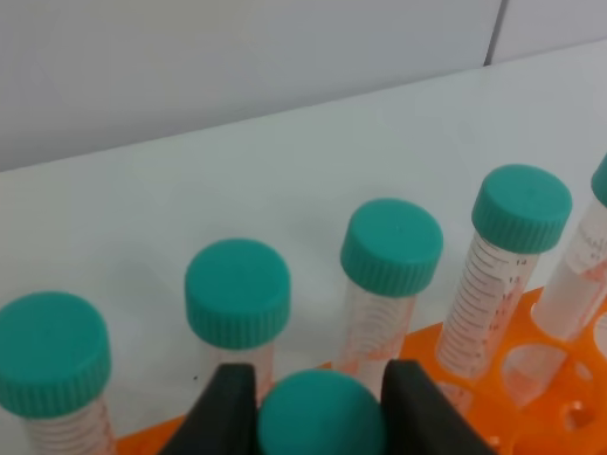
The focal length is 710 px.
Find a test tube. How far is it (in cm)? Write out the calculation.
Pixel: (319, 436)
Endpoints: (257, 443), (384, 443)
Apparent span = 384 - 257 = 127 px
Real span ≈ 1.8 cm
Depth = focal length * real span / apparent span = 710 * 1.8 / 127 = 10.1 cm
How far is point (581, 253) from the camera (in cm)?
20.4
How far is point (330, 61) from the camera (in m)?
0.422
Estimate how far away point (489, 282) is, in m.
0.189
